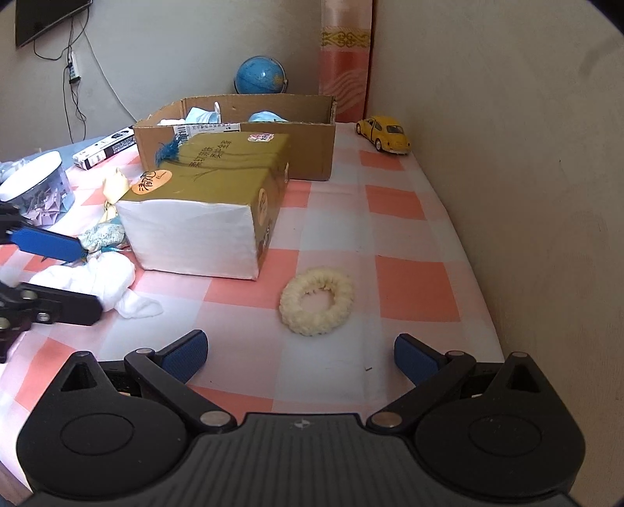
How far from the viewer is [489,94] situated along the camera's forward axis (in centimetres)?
17.5

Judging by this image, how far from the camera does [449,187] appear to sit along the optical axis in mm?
266

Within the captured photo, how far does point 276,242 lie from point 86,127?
1.74 metres

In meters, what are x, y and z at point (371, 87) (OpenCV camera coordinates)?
(0.203, -0.521, 0.707)

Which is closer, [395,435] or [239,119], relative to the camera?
[395,435]

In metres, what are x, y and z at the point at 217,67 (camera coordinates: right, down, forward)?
(-0.372, -0.891, 1.035)

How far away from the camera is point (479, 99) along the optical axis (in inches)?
7.53

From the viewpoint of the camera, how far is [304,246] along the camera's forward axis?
0.22 m

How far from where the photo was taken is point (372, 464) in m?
0.04

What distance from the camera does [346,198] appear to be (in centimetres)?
26.9

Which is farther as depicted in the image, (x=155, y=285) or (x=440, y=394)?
(x=155, y=285)

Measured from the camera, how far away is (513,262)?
0.16 m

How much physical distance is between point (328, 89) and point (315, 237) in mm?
731

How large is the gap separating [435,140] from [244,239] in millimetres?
274

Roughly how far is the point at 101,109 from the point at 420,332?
1749 mm

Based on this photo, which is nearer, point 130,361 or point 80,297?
point 130,361

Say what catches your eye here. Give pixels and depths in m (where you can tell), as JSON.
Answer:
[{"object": "yellow toy car", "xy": [384, 132], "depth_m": 0.360}, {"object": "large gold tissue pack", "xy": [218, 175], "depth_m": 0.173}, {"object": "cream knitted ring", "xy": [317, 301]}, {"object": "globe", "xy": [259, 76], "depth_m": 0.907}]

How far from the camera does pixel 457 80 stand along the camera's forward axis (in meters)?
0.23
